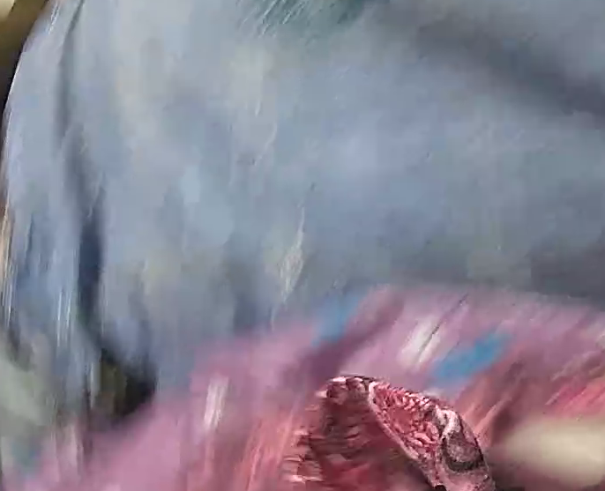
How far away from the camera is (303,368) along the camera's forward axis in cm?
32.6

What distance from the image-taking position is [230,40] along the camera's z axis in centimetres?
38.4

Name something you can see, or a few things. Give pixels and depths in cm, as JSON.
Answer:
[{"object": "blue checked cloth", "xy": [549, 109], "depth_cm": 26.1}]

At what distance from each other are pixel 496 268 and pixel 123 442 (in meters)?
0.306

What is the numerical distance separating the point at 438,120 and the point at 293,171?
0.336ft

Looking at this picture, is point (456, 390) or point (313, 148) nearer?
point (456, 390)

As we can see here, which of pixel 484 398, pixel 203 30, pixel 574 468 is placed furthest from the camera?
pixel 203 30

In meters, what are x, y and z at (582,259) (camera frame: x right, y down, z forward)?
(0.145, 0.004, 0.257)

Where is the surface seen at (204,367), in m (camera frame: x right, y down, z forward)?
(-0.078, 0.088, 0.406)

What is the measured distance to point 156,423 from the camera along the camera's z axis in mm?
396

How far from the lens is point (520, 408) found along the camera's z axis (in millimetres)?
230

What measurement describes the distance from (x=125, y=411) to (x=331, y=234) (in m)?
0.254

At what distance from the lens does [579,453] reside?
18.7cm

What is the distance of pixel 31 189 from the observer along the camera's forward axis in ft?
1.790

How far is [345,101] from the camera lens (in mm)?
335

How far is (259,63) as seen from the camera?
370 mm

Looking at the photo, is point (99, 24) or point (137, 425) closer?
point (137, 425)

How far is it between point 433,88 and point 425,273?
109mm
